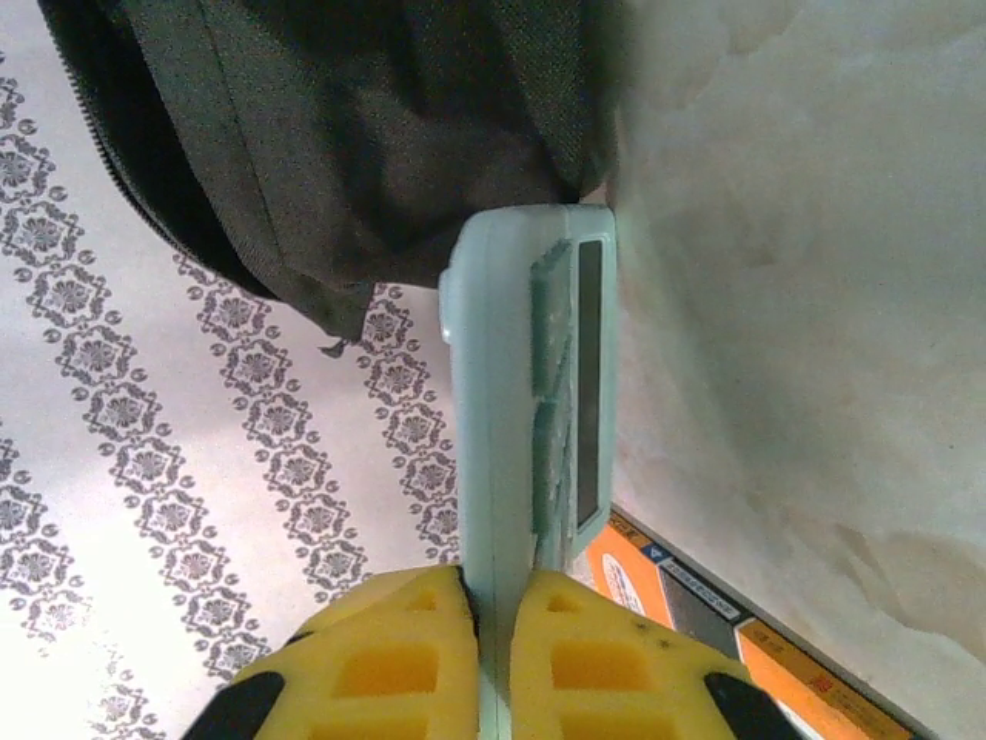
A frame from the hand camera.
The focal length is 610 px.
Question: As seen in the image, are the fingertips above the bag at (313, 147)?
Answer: no

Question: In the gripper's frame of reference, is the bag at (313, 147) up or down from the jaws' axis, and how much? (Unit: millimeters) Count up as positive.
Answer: 58

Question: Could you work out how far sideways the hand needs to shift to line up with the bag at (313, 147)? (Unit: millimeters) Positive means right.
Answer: -46

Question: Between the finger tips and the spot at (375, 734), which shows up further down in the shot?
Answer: the spot at (375, 734)

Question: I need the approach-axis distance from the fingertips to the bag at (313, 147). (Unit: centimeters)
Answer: 9.5

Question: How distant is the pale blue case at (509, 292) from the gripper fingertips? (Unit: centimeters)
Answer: 4.9

